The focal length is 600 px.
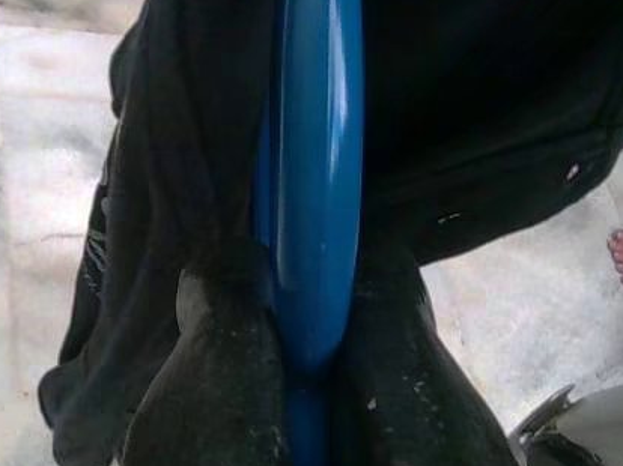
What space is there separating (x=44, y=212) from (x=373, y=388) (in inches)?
31.88

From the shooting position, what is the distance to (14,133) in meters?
0.815

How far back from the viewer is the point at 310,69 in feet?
0.225

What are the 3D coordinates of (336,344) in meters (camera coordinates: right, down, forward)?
(0.003, 0.013, 0.070)

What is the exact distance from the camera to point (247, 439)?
56mm

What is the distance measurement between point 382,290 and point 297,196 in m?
0.017

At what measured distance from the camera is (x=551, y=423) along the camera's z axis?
41.7 centimetres

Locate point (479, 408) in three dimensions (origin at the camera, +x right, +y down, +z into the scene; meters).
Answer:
(0.017, 0.018, 0.064)

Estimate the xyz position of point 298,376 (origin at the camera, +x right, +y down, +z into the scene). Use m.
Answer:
(-0.002, 0.017, 0.071)

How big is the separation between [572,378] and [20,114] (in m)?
0.879

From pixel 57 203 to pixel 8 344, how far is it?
20.0cm

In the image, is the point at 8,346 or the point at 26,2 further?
the point at 26,2

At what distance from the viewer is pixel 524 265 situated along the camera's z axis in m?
0.950

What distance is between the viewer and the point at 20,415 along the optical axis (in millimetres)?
681

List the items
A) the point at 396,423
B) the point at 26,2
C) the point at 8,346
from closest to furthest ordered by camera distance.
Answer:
the point at 396,423
the point at 8,346
the point at 26,2

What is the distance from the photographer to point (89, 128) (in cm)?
84.5

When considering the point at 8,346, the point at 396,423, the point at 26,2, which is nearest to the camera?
the point at 396,423

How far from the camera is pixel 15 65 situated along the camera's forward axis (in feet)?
2.803

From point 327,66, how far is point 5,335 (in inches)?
30.02

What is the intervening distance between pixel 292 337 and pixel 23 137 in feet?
2.824

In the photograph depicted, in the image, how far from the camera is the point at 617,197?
3.414 ft

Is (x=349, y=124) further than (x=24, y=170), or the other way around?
(x=24, y=170)

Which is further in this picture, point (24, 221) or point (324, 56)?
point (24, 221)
